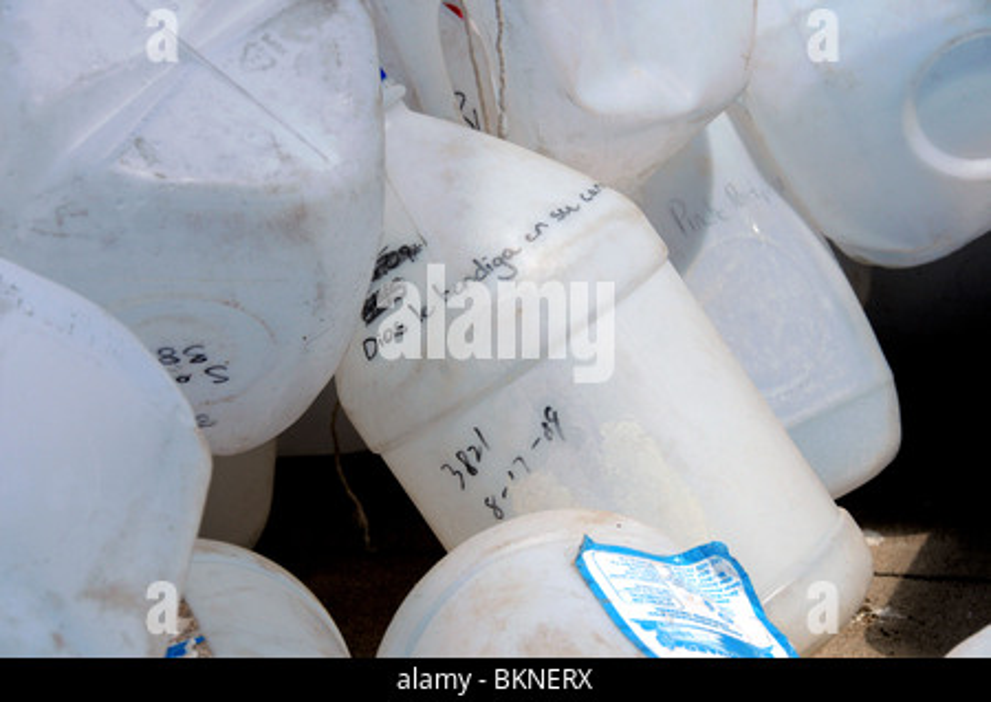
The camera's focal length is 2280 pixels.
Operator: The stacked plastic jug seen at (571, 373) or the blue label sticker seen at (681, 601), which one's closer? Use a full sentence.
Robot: Measured from the camera, the closer of the blue label sticker seen at (681, 601) and the stacked plastic jug seen at (571, 373) is the blue label sticker.
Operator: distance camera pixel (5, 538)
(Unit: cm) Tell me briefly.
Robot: Along the camera's viewing axis, pixel (5, 538) is 71.1 centimeters out.
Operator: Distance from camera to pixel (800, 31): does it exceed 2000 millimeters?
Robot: no
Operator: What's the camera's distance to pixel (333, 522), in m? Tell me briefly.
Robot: The camera sees pixel (333, 522) at a depth of 1.248 meters.
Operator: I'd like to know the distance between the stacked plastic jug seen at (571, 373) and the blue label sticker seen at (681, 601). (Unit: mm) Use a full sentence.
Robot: The straight-line distance between the stacked plastic jug seen at (571, 373) and the blue label sticker seen at (681, 601) is 161 millimeters.
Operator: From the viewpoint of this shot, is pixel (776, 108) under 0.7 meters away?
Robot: no
